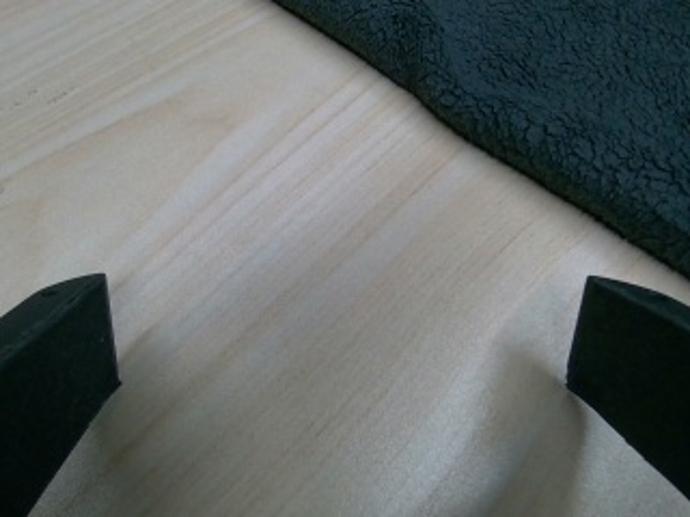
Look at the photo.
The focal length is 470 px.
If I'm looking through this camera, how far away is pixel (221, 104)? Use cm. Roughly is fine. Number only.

13

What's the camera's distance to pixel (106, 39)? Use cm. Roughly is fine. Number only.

14

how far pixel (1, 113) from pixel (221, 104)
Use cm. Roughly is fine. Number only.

6

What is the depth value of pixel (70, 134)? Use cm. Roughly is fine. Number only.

12

